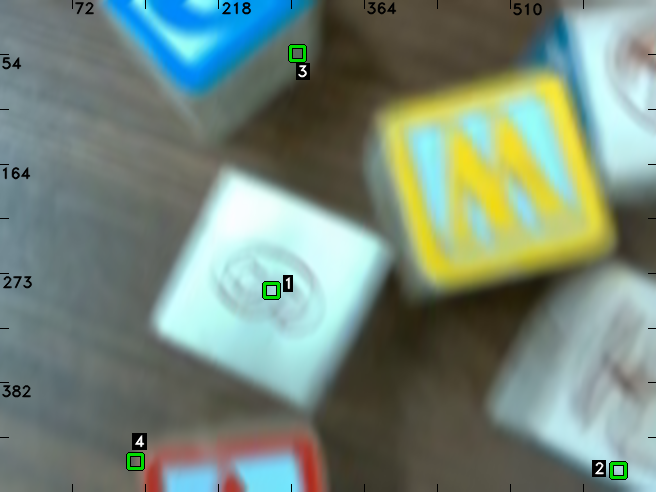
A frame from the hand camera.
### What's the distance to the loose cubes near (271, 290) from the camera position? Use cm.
12.2 cm

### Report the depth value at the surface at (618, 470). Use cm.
12.1 cm

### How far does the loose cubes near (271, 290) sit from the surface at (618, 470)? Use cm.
6.0 cm

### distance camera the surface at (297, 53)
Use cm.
14.7 cm

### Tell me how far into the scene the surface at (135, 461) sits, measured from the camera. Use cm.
14.7 cm

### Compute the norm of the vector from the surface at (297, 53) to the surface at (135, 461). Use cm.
8.8 cm

